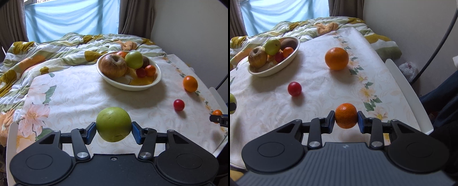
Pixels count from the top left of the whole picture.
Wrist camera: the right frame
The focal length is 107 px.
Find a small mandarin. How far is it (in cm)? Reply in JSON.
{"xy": [346, 115], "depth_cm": 12.0}
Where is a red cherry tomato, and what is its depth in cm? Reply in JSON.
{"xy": [294, 89], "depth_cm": 19.4}
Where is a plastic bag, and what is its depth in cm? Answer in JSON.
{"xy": [407, 68], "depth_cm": 64.5}
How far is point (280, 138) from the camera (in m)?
0.055
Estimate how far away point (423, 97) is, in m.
0.354
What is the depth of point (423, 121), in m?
0.148
